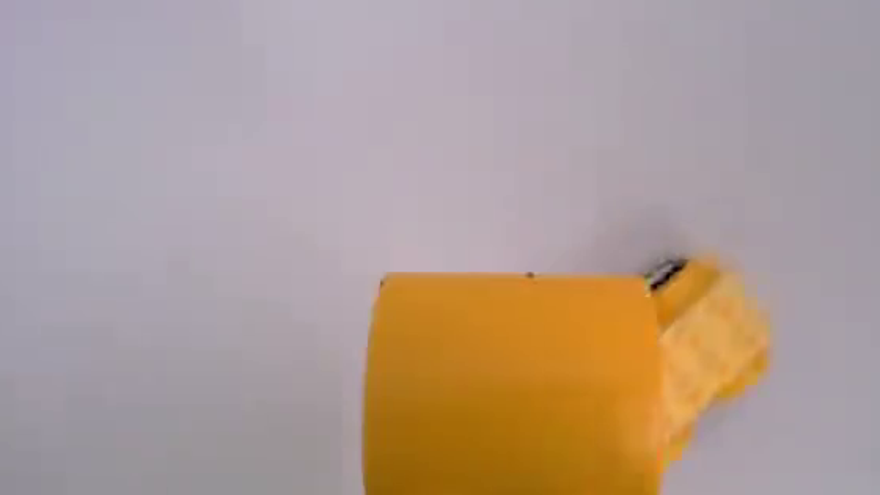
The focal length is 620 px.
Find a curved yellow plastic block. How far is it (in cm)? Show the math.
Location: (513, 388)
Edges: (364, 479), (658, 483)
Apparent size = √((658 − 364)² + (483 − 479)²) = 294 px
True size ≈ 3.3 cm
Distance from the camera = focal length × true size ÷ apparent size = 620 × 3.3 ÷ 294 = 7.0 cm
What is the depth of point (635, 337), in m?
0.072
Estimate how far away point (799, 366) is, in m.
0.295
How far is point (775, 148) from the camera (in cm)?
30.0
